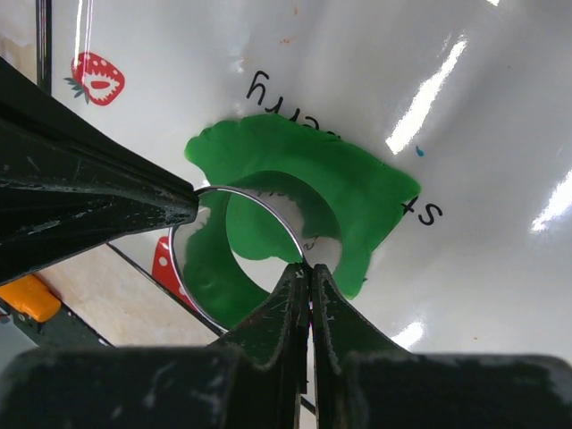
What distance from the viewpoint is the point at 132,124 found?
24.0 cm

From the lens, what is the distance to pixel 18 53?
0.27m

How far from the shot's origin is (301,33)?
0.16 meters

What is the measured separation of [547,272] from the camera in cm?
15.1

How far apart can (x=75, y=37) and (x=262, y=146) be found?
5.25 inches

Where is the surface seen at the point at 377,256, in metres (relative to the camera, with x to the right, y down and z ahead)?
(0.046, 0.021, 0.191)

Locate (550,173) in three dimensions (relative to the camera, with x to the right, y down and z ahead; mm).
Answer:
(99, -15, 136)

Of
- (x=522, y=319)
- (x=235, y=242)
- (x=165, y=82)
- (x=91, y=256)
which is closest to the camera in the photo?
(x=522, y=319)

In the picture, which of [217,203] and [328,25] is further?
[217,203]

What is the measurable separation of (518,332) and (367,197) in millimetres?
94

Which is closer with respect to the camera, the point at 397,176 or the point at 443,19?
the point at 443,19

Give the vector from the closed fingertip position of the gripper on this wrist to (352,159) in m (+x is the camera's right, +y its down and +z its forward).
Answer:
(0.021, -0.046, 0.024)

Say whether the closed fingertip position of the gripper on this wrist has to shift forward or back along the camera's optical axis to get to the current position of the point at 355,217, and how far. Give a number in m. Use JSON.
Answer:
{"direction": "forward", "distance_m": 0.037}

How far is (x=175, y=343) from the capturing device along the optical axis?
0.34 m

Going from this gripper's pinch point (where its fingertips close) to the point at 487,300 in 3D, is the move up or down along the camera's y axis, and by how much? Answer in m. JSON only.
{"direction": "down", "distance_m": 0.019}

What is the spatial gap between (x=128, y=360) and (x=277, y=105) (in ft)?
0.54

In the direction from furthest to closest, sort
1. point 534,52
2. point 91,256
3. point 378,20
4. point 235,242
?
point 91,256 > point 235,242 > point 378,20 > point 534,52

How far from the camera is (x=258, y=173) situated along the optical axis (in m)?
0.19

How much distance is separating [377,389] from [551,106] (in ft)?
0.46

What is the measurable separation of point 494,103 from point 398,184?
5.1 centimetres

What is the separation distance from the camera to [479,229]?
0.16 meters

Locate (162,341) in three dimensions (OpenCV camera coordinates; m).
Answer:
(-0.108, 0.113, 0.350)

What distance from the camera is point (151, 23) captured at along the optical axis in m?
0.20

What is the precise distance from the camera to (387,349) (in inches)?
2.86

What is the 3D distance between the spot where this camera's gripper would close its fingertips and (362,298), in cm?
7.2

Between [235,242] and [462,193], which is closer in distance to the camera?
[462,193]

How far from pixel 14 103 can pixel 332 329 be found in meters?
0.10
